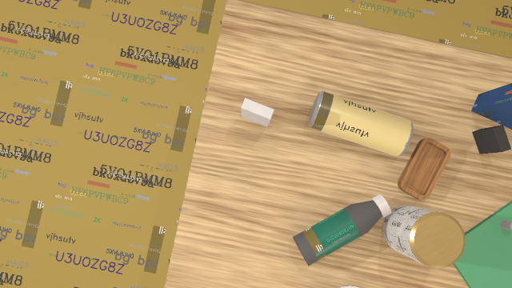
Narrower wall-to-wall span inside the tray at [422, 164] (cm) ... 3.3 cm
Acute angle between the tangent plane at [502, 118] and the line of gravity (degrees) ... 0°
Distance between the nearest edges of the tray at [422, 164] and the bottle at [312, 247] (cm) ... 3.3 cm
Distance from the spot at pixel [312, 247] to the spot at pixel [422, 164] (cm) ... 20.0 cm
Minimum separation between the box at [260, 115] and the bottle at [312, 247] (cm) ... 14.9 cm
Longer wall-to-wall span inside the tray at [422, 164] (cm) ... 7.1 cm
